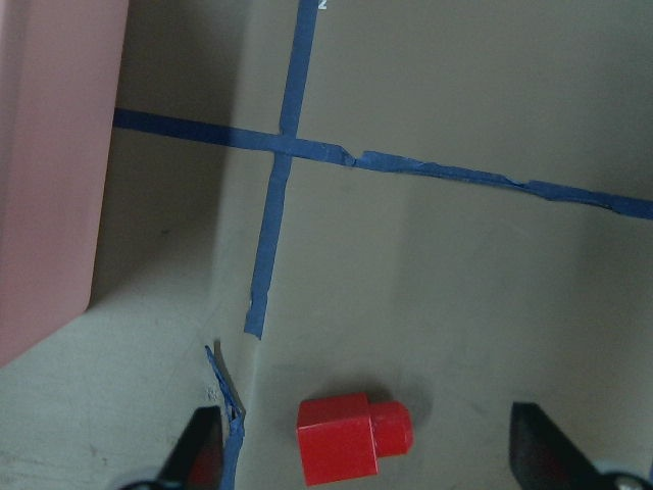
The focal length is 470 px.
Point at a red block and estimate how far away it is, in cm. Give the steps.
Position in the image: (345, 433)
Opposite edges: (299, 444), (410, 425)
Size in pixels = √((410 - 299)² + (444 - 425)²) = 113 px
Actual size ≈ 5.6 cm
Depth = focal length × actual size / size in pixels = 470 × 5.6 / 113 = 23.3 cm
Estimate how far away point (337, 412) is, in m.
0.240
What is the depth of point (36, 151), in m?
0.178
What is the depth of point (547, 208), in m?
0.253
